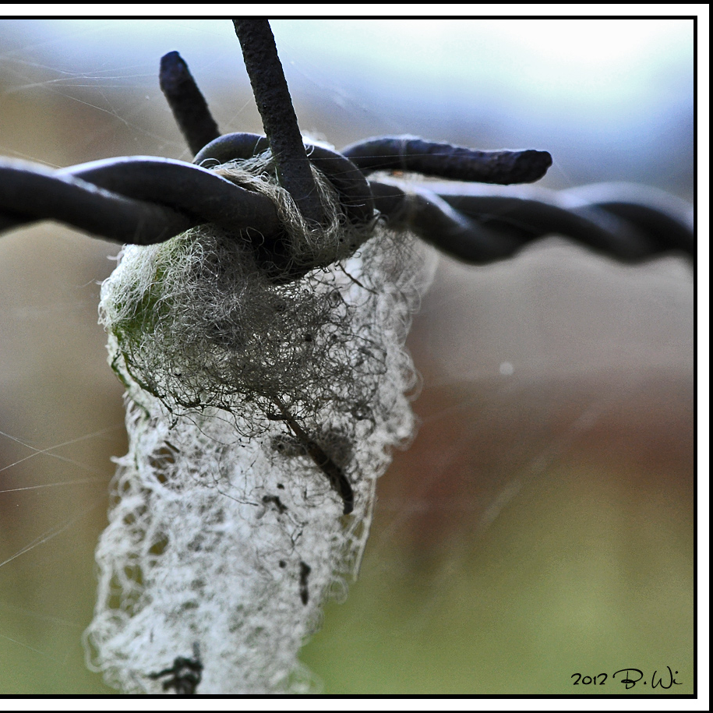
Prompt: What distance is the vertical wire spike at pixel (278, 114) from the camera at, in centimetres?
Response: 4.0 cm

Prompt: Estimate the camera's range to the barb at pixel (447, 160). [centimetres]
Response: 4.5 cm

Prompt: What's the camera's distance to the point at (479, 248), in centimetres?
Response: 5.8 cm

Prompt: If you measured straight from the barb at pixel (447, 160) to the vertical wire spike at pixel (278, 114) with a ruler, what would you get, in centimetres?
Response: 1.0 cm

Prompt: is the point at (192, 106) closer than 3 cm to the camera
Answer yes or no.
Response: no

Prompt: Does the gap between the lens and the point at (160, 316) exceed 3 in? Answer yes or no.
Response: no

